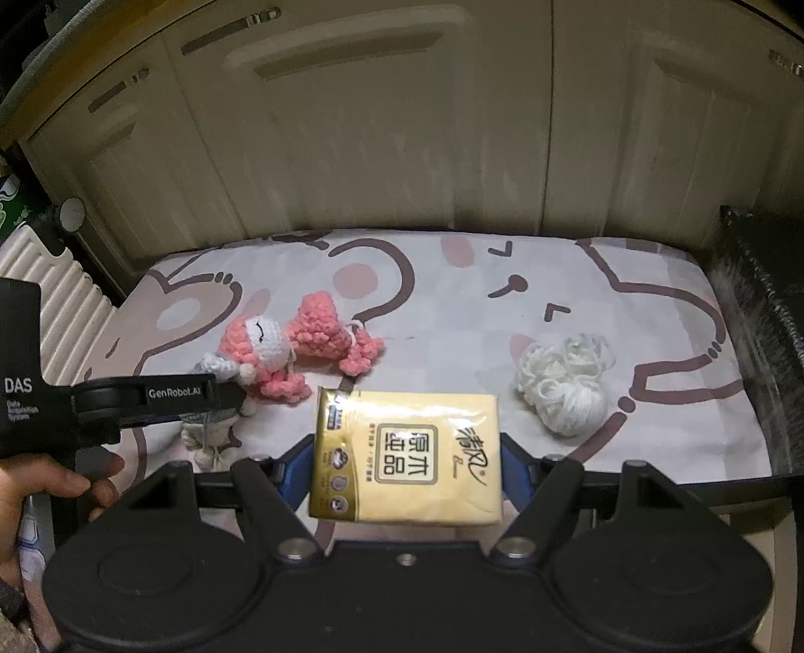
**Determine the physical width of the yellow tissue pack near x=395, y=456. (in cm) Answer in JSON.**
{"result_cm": 6}

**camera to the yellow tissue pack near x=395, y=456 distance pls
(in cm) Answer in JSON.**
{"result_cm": 12}

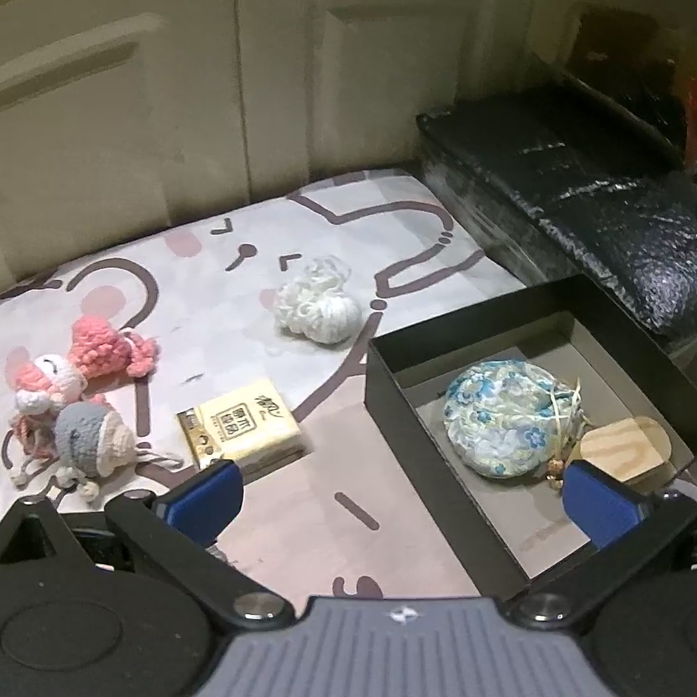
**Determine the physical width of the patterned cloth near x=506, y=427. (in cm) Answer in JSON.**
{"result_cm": 9}

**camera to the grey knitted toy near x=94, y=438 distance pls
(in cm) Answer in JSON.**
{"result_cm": 27}

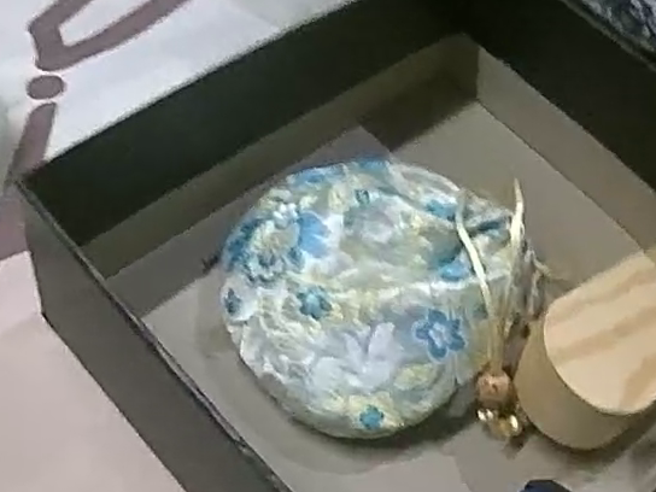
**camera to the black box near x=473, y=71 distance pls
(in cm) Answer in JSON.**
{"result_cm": 35}

